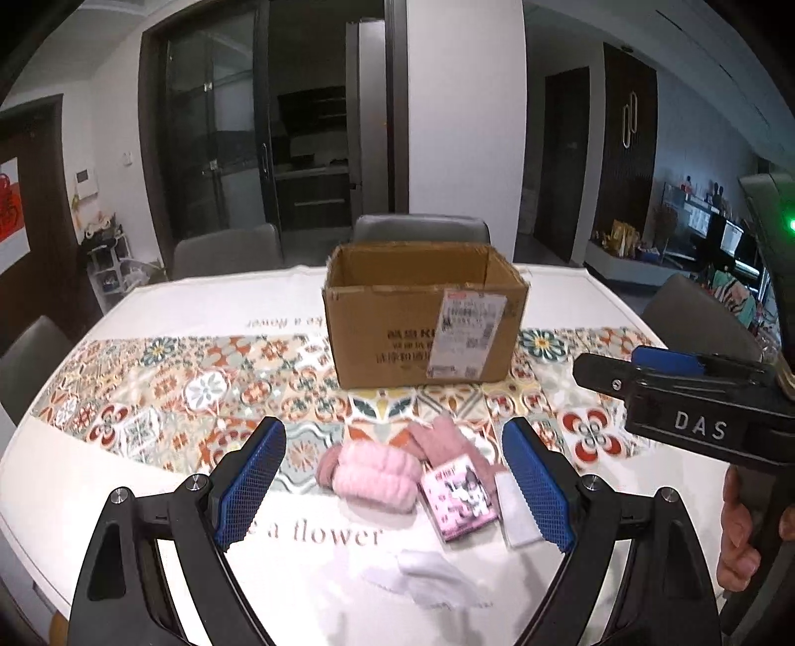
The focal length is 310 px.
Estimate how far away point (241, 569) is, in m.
0.202
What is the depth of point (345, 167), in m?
2.908
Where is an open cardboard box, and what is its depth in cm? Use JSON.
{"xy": [423, 328], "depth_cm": 34.5}
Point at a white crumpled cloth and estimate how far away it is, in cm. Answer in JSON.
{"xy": [428, 577], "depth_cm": 20.4}
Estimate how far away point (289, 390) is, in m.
0.403
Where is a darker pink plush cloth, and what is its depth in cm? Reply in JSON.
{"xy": [447, 440], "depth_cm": 31.7}
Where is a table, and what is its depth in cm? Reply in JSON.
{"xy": [199, 308], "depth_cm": 60.4}
